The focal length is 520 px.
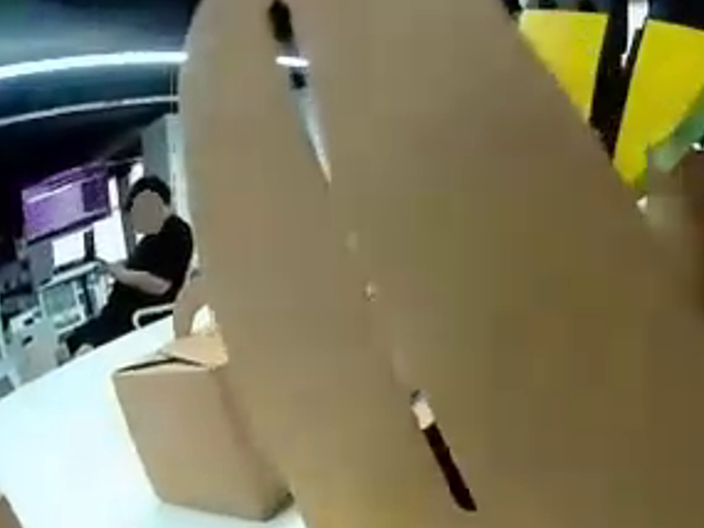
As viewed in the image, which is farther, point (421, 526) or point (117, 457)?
point (117, 457)

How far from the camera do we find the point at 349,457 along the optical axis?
0.09 metres

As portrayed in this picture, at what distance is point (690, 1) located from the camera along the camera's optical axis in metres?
0.09

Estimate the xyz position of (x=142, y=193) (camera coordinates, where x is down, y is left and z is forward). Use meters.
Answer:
(-0.399, 1.084, 2.499)

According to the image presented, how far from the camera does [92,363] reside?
2.599 feet

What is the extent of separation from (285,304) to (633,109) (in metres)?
0.08

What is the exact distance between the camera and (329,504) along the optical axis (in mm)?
100

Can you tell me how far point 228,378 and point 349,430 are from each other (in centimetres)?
16.0

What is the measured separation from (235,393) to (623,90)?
20.6cm

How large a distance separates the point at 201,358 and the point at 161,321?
819mm

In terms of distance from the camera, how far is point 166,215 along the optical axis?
249.9cm

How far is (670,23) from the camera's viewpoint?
0.298 feet

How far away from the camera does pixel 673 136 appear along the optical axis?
3.44 inches

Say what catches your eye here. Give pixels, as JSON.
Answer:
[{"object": "brown paper box", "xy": [515, 398]}]

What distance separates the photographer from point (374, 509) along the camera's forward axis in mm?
92

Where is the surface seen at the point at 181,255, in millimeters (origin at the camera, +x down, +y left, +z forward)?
(-76, 819, 2404)
